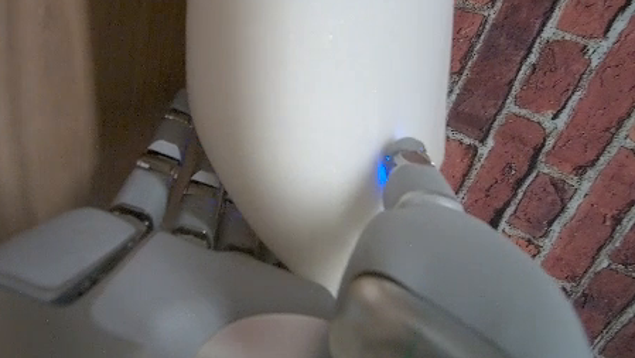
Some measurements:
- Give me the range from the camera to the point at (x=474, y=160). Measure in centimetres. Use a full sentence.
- In camera coordinates, the point at (x=474, y=160) has a depth of 50.5 cm.
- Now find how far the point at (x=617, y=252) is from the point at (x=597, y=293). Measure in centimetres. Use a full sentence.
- Going straight from the point at (x=597, y=293) to the point at (x=617, y=252) covers 6.2 cm.
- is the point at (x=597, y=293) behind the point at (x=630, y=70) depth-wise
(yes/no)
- Yes.
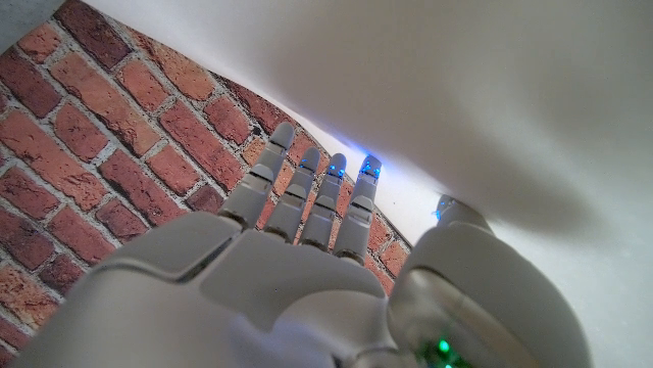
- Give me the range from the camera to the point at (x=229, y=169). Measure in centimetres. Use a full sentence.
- In camera coordinates, the point at (x=229, y=169) has a depth of 44.9 cm.
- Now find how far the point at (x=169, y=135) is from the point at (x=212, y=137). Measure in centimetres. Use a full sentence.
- Going straight from the point at (x=212, y=137) to the point at (x=169, y=135) covers 7.6 cm.
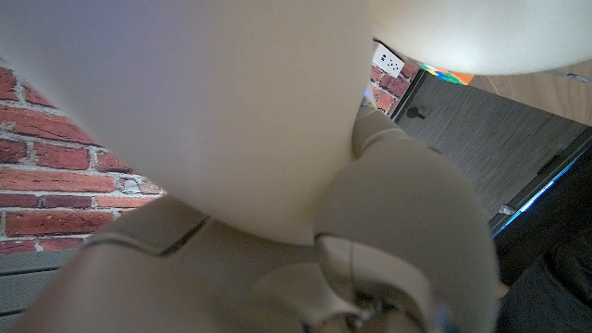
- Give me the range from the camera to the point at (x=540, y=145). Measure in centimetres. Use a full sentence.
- In camera coordinates, the point at (x=540, y=145) has a depth of 114.1 cm.
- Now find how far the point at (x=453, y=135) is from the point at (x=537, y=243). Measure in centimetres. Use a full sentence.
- Going straight from the point at (x=537, y=243) to the point at (x=453, y=135) covers 73.1 cm.
